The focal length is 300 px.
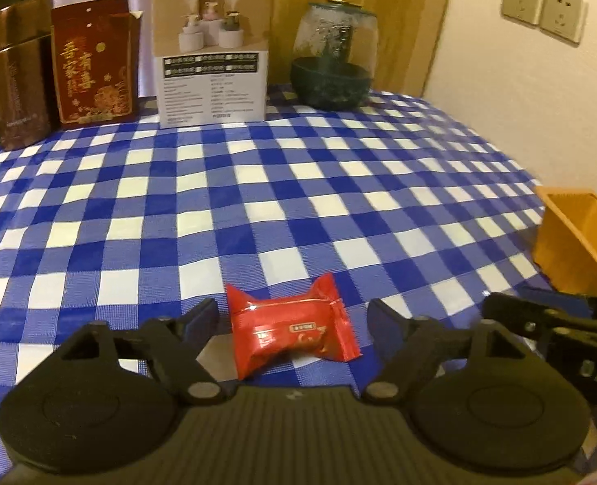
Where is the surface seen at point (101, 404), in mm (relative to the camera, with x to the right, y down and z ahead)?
(-42, 35, 48)

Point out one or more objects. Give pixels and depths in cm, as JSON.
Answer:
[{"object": "checked tablecloth", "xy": [261, 199], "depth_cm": 24.8}, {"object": "red snack packet", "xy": [289, 333], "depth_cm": 14.1}]

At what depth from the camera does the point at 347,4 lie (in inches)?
12.66

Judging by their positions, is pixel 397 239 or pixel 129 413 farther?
pixel 397 239

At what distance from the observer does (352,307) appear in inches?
7.21

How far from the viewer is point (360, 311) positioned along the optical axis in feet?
0.59

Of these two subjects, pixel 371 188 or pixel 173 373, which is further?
pixel 371 188

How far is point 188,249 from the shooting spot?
200mm

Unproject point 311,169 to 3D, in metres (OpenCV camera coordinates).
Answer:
(0.013, -0.071, 0.291)

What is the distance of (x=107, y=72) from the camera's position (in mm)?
273

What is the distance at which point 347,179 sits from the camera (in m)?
0.29

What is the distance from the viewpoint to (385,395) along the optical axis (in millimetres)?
60

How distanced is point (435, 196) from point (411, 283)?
132 mm

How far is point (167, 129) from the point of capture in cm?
32.0

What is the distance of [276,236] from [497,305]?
154mm

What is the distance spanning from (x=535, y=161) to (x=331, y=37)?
1.269ft

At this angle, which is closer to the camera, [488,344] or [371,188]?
[488,344]

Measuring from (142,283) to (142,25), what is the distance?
0.36 m
